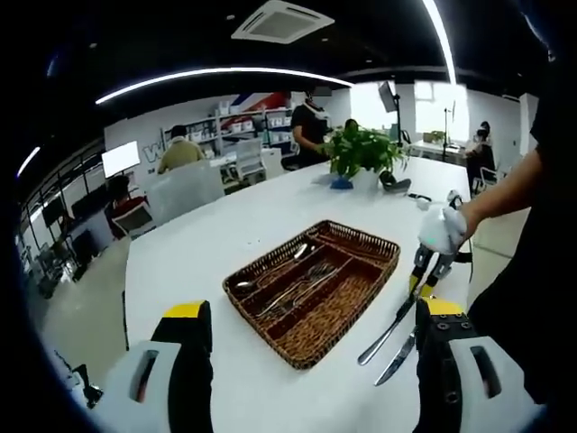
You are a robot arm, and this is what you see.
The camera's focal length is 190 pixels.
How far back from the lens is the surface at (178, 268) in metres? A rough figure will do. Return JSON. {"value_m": 0.5}
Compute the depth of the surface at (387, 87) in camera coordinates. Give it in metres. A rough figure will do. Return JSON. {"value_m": 1.6}
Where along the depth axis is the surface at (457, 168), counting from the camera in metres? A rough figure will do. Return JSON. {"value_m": 1.3}
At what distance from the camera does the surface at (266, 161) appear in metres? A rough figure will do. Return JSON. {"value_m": 2.9}
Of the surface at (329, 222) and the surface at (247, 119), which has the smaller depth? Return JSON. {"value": "surface at (329, 222)"}
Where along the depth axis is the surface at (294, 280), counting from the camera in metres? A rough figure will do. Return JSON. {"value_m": 0.4}
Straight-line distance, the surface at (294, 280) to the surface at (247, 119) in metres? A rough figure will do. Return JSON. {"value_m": 5.6}
